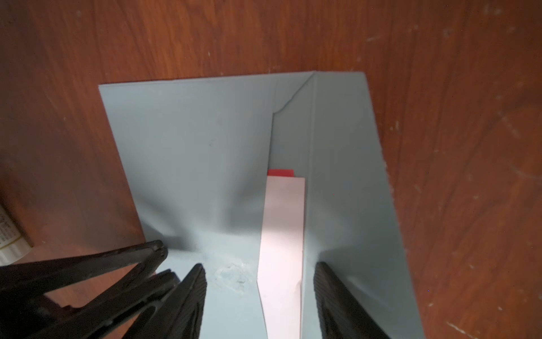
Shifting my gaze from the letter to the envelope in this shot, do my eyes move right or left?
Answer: left
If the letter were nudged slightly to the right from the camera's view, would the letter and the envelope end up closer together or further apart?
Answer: further apart
